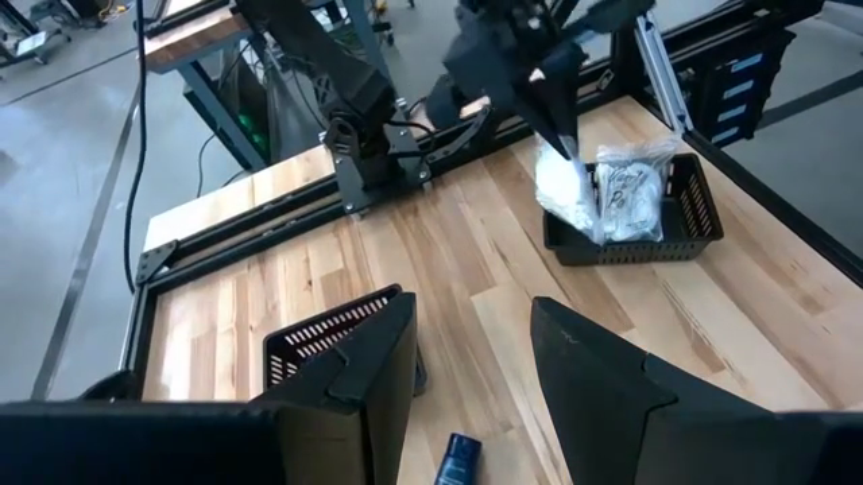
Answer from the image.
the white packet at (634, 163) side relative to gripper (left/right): right
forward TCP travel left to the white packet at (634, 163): 33.8 centimeters
